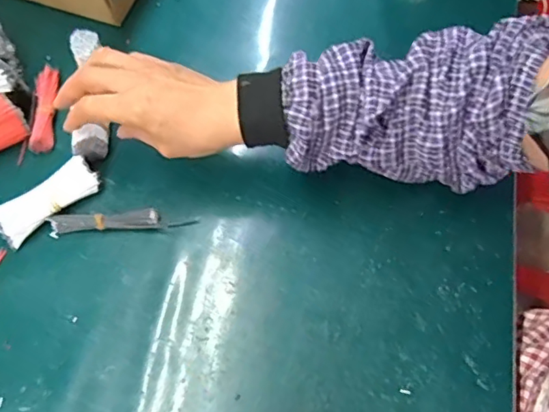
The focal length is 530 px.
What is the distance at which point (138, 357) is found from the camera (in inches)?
15.93

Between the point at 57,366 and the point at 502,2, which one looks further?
the point at 502,2

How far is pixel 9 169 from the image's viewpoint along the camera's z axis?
1.565ft

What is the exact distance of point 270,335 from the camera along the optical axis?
407mm

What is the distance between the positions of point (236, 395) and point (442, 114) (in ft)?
0.824

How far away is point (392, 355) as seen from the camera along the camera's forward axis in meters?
0.398

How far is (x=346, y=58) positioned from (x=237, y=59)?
0.169 m

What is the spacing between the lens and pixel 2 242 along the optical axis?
1.472 feet

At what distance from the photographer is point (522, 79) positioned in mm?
355

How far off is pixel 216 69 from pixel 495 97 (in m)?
0.277

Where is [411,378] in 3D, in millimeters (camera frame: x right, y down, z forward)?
(102, 128, 390)

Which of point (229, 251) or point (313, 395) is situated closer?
point (313, 395)

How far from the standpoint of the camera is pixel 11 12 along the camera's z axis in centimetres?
57.8

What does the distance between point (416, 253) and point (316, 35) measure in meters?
0.254

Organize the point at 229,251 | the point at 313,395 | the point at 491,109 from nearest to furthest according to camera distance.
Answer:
1. the point at 491,109
2. the point at 313,395
3. the point at 229,251

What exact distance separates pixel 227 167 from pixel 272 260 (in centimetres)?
10.1

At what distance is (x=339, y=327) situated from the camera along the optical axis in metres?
0.409

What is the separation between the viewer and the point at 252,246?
440 millimetres

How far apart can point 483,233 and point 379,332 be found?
12.3 cm

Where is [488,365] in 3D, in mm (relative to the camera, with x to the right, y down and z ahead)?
(159, 119, 391)

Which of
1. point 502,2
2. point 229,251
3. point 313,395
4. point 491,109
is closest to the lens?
point 491,109

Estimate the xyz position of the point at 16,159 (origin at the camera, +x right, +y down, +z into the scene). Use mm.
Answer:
(-236, -42, 481)

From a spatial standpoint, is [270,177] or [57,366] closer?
[57,366]
